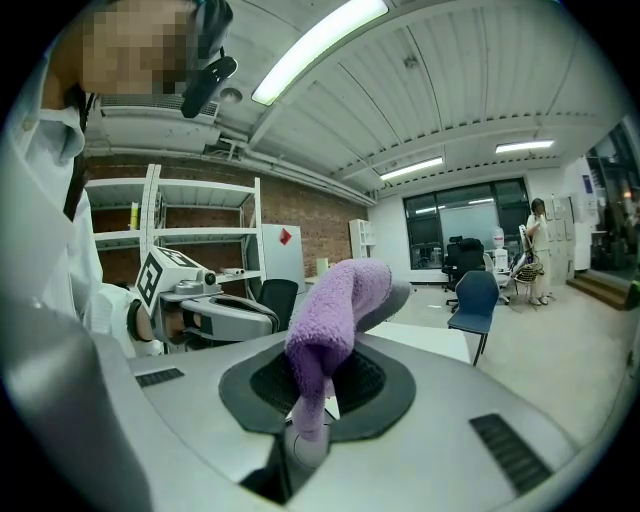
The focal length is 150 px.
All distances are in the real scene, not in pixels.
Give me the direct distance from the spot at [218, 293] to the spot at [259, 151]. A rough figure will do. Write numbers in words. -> nine feet
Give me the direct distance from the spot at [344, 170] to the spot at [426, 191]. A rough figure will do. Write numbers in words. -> nine feet
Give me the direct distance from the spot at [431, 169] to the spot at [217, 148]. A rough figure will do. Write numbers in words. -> fifteen feet
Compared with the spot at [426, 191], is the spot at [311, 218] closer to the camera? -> yes
